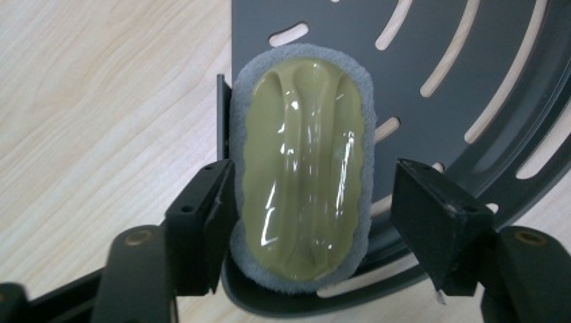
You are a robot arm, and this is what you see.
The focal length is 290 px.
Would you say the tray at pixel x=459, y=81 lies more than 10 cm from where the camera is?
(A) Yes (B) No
(A)
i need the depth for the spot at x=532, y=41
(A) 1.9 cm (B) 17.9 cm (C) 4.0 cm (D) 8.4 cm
(B)
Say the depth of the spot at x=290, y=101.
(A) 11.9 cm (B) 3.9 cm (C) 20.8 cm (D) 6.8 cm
(A)
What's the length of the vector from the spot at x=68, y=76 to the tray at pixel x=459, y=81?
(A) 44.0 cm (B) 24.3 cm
(B)
